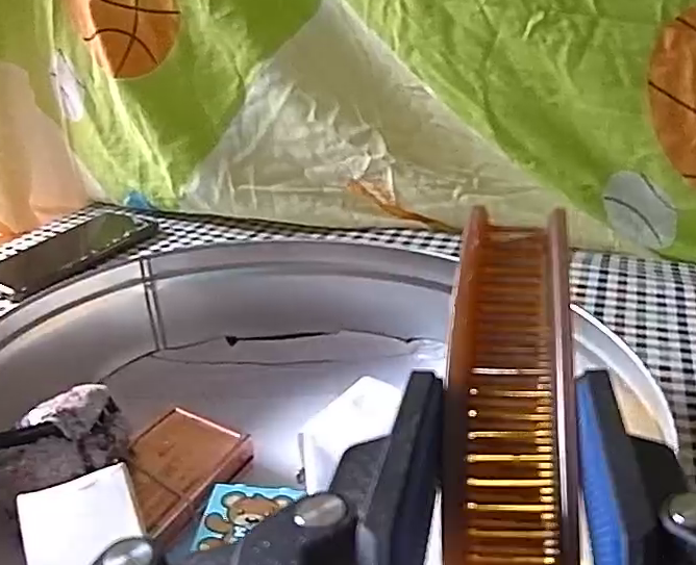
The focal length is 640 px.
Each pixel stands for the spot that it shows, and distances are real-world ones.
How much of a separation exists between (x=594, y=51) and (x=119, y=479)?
386 millimetres

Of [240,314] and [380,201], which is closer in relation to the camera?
[240,314]

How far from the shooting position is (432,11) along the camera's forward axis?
16.67 inches

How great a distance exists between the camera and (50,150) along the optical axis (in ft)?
1.946

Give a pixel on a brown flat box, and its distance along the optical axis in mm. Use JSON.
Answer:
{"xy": [189, 461], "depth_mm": 235}

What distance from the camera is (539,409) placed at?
11.0 centimetres

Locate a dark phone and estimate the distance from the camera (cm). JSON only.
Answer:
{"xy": [69, 248], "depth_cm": 48.2}

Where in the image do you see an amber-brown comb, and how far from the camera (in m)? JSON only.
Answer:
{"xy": [512, 435], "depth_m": 0.108}

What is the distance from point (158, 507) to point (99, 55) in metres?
0.421

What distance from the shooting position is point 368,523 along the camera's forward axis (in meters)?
0.079

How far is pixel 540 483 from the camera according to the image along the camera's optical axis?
0.333ft

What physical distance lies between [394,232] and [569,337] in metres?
0.400

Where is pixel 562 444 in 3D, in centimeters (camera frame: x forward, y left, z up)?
(10.5, -3.6, -2.9)

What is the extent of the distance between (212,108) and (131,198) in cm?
12.1

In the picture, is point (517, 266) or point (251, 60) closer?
point (517, 266)

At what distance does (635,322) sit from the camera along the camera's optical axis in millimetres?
373

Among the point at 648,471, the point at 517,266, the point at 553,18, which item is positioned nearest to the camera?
the point at 648,471

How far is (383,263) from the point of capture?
31.8 cm

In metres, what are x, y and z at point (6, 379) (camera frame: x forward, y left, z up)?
(0.253, 0.154, -0.044)

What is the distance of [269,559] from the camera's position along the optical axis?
72mm

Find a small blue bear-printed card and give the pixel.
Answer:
(241, 513)

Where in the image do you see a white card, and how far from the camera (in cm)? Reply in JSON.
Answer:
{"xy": [79, 523], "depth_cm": 17.3}
